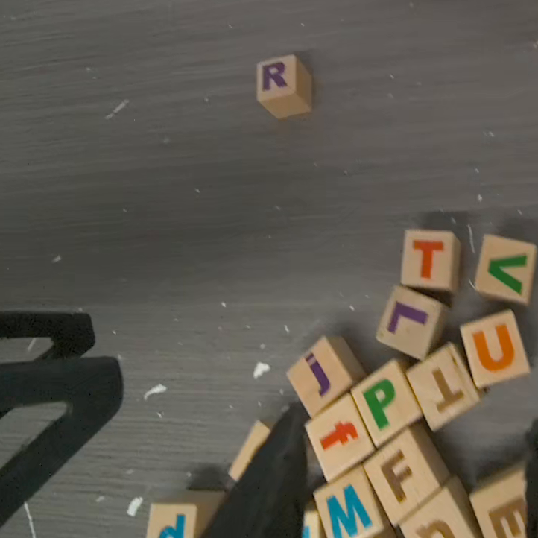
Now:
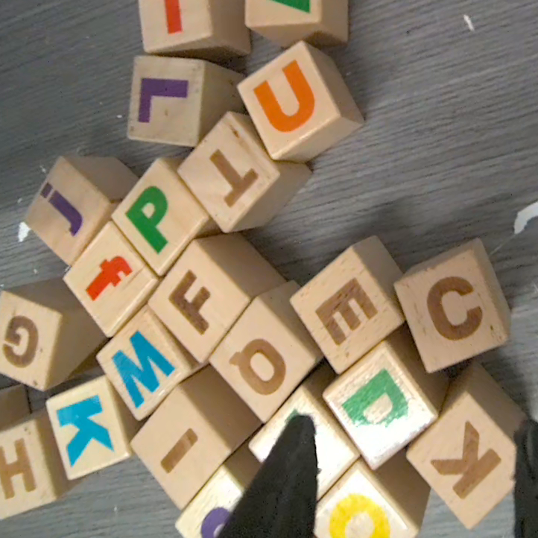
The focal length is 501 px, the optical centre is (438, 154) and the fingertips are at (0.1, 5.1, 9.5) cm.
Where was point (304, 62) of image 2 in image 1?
[511, 327]
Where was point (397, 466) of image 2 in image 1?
out of view
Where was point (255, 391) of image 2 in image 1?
out of view
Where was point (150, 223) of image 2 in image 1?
[379, 405]
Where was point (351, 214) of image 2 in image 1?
[508, 436]
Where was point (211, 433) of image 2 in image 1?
out of view
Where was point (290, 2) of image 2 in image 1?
[508, 283]
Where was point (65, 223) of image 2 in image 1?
[317, 385]
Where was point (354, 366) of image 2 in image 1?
out of view
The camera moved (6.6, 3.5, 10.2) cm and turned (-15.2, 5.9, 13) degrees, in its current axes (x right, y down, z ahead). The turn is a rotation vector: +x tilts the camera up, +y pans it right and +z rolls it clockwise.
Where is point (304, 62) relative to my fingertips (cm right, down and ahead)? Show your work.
Same point in image 1: (511, 327)
Lens distortion: small
With the camera's turn undone = (511, 327) rotated by (15.2, -5.9, -13) degrees = (477, 174)
Disparity in x = 477 - 304 = 173 px
Pixels from centre = 477 - 438 = 39 px
Depth = (focal length * move right - pixels from centre * move ahead) / disparity = (501 * 6.6 - 39 * 10.2) / 173 = (3306.6 - 397.8) / 173 = 2908.8 / 173 = 16.8 cm
Right of the camera ~ -4.5 cm
Down from the camera ~ -2.9 cm
Offset = (right, down, depth) - fingertips = (-4.5, -2.9, 16.8) - (0.1, 5.1, 9.5) = (-4.6, -8.0, 7.3) cm
Would the fingertips close on that exact spot? no
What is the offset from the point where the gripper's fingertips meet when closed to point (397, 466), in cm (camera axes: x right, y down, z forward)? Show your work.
Same point in image 1: out of view, so can't triangulate
Estimated depth ~ 17.2 cm
Right of the camera ~ -1.4 cm
Down from the camera ~ 10.0 cm
Offset = (right, down, depth) - fingertips = (-1.4, 10.0, 17.2) - (0.1, 5.1, 9.5) = (-1.5, 4.9, 7.7) cm
Would the fingertips close on that exact spot? no
